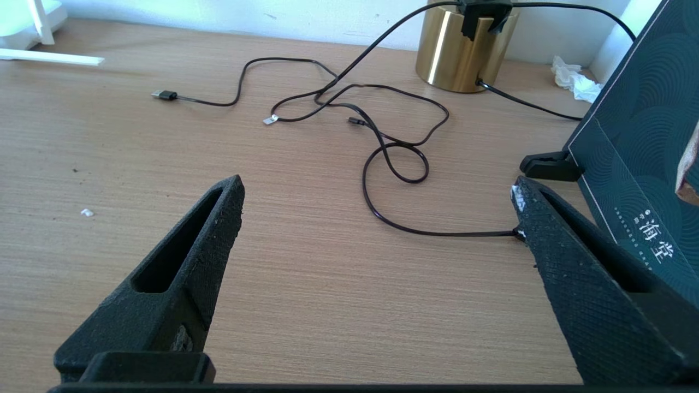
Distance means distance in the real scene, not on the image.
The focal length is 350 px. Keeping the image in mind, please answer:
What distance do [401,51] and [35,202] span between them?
51.5 centimetres

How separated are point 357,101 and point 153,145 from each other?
0.255 metres

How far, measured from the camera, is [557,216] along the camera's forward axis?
9.4 cm

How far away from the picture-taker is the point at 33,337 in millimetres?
258

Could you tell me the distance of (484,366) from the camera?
0.872 feet

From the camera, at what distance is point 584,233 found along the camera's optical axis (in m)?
0.087

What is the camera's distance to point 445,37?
458mm

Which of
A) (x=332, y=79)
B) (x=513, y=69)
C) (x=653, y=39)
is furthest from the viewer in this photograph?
(x=513, y=69)

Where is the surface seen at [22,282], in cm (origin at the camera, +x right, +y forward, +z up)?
(-26.5, 28.3, -6.8)

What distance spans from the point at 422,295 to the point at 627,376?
0.237 metres

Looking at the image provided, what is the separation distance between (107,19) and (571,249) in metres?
0.741

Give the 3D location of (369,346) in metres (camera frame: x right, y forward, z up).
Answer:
(0.014, 0.269, -0.114)

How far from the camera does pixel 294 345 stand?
266mm

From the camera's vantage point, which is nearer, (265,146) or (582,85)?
(265,146)

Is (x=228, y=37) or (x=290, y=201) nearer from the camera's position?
(x=290, y=201)

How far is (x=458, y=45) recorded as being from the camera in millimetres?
456

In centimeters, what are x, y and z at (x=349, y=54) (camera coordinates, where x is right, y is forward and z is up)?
(-0.4, 56.0, 22.5)

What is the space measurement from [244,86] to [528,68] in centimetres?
44.3

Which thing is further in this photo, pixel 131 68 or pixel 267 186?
pixel 131 68

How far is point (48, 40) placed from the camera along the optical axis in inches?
19.48

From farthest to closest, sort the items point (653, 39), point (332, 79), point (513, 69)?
point (513, 69) → point (332, 79) → point (653, 39)

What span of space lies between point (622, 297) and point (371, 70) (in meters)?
0.510

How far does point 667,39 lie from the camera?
296 millimetres
